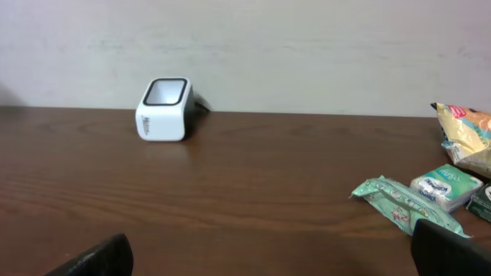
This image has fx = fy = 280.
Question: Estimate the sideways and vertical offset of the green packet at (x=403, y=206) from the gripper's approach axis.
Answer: 5.9 in right and 4.2 in down

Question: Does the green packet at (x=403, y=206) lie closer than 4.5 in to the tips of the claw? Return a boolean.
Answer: False

